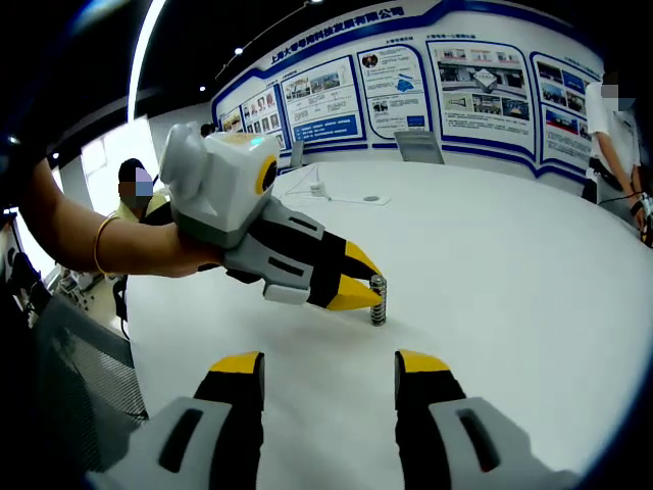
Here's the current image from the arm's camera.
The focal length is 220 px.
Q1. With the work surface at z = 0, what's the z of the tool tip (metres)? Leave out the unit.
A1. 0.061

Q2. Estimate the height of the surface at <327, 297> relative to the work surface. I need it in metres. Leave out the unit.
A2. 0.067

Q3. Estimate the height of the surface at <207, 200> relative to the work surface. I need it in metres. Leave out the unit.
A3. 0.159

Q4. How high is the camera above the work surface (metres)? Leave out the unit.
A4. 0.179

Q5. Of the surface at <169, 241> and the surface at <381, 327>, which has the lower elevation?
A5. surface at <381, 327>

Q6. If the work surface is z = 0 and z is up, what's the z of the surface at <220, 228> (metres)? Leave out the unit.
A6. 0.140

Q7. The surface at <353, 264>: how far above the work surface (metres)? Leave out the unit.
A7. 0.066

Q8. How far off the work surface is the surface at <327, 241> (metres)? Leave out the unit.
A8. 0.088

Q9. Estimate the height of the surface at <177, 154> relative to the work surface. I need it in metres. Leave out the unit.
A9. 0.192

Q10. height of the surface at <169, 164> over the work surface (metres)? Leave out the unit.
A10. 0.189

